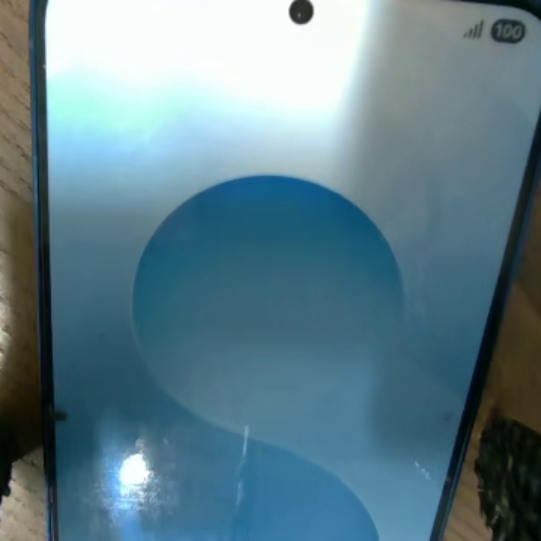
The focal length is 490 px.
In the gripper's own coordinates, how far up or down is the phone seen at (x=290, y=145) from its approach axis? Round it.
up: 6 cm
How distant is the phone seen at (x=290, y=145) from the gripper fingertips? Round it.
6 cm
